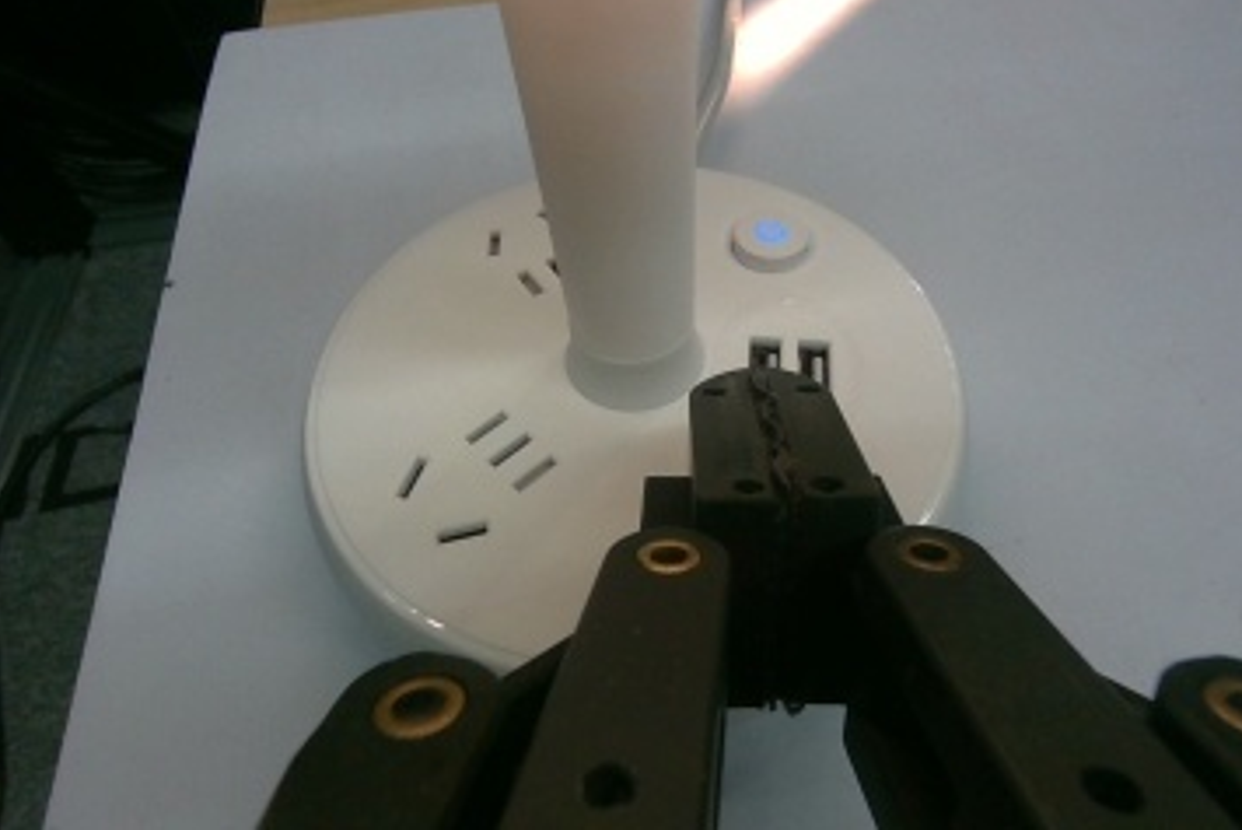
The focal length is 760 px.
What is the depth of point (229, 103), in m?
0.240
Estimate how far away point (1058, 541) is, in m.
0.148
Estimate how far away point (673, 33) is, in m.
0.083
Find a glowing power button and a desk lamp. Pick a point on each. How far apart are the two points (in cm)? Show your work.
Glowing power button: at (771, 239), depth ≈ 15.2 cm
Desk lamp: at (641, 274), depth ≈ 10.9 cm
Difference across the image ≈ 2.8 cm
Depth difference = 15.2 - 10.9 = 4.3 cm
Straight-line distance = √(difference across the image² + depth difference²) = √(2.8² + 4.3²) = 5.1 cm
